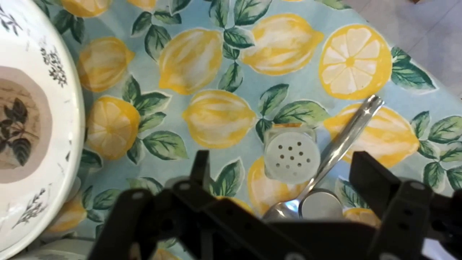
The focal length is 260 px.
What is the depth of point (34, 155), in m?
0.334
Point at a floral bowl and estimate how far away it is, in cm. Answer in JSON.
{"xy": [42, 124], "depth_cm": 33.2}
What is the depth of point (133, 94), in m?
0.318
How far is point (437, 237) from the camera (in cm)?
11.5
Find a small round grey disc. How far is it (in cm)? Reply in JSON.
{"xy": [321, 205], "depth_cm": 28.2}
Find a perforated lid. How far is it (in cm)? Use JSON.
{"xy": [292, 156], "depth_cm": 19.4}
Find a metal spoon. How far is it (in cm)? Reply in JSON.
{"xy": [284, 209], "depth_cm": 28.4}
